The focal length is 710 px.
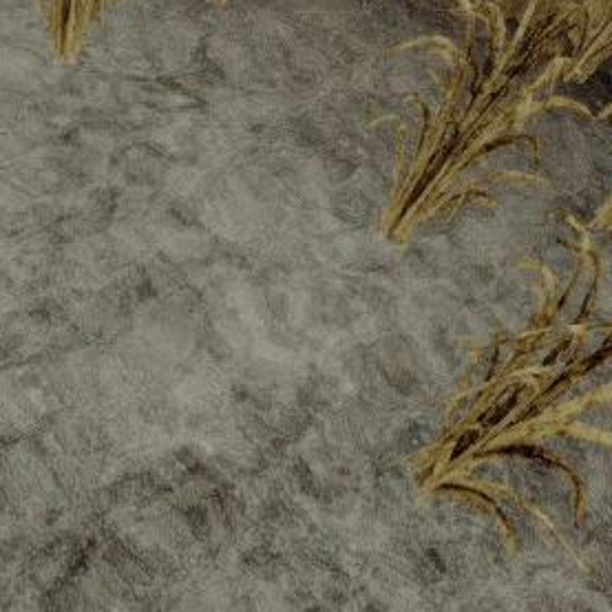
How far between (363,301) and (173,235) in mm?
814

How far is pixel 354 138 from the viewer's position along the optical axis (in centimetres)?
347

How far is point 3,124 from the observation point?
2.77 meters

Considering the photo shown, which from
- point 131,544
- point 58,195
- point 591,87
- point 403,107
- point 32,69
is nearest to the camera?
point 131,544

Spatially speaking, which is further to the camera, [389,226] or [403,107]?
[403,107]

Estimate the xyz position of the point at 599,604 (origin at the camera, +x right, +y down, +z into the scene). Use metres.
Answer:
(0.93, 0.92, 2.62)

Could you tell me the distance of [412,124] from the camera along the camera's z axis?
3681mm

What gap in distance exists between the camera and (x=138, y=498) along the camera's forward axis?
2.24 m

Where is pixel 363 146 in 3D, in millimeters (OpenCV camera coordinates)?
(279, -803, 3458)

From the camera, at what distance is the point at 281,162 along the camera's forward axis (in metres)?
3.21

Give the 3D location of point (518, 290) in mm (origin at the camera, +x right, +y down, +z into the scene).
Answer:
(927, -99, 3282)

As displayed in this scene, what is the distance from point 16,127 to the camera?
9.15ft

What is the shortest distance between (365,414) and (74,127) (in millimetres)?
1670

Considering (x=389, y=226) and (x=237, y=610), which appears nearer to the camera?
(x=237, y=610)

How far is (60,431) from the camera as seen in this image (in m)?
2.25

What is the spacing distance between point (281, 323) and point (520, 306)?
44.5 inches

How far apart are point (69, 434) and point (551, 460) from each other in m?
1.39

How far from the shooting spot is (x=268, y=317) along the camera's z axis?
2745mm

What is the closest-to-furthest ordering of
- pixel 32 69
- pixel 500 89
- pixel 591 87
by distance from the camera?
pixel 500 89, pixel 32 69, pixel 591 87

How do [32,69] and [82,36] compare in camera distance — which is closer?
[32,69]

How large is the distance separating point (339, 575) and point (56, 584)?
83cm

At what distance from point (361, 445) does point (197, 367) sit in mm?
624

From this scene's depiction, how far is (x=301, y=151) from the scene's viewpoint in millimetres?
3295
